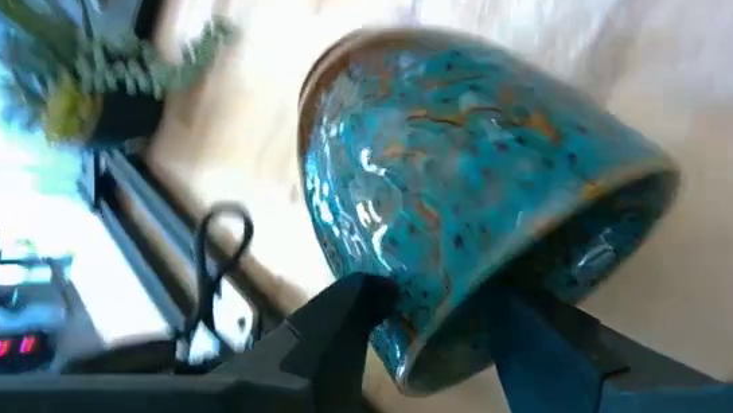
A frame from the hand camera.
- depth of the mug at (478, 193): 84 millimetres
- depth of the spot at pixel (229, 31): 359 millimetres
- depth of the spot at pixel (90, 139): 379 millimetres
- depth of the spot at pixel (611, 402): 54 millimetres
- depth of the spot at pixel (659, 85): 161 millimetres
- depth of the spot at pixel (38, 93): 383 millimetres
